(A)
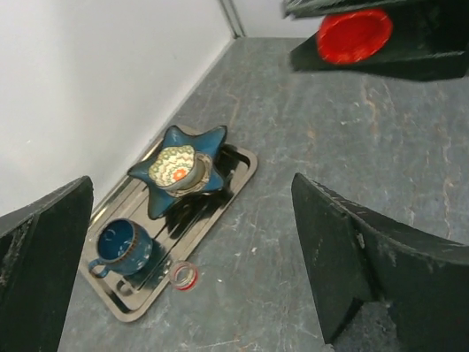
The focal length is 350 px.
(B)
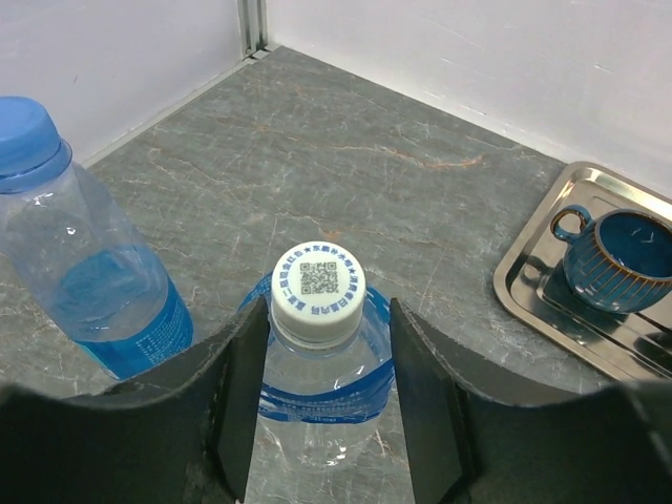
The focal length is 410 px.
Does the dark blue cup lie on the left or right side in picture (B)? right
